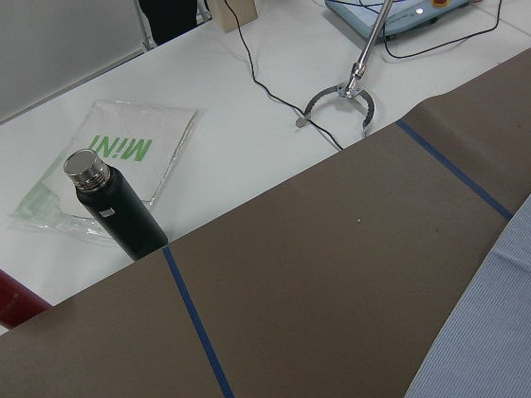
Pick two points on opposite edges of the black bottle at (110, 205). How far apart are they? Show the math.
Physical size ≈ 6.8 cm
Edge pixels: (94, 218), (133, 189)
Apparent size = √((133 − 94)² + (218 − 189)²) = 49 px
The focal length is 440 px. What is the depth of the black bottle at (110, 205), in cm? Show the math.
Depth = focal length × physical size ÷ apparent size = 440 × 6.8 ÷ 49 = 61.1 cm
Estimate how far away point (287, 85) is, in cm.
94.4
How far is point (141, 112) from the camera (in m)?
1.001
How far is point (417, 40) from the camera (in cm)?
93.2
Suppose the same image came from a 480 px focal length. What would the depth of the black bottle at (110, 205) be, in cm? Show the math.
Depth = focal length × physical size ÷ apparent size = 480 × 6.8 ÷ 49 = 66.6 cm
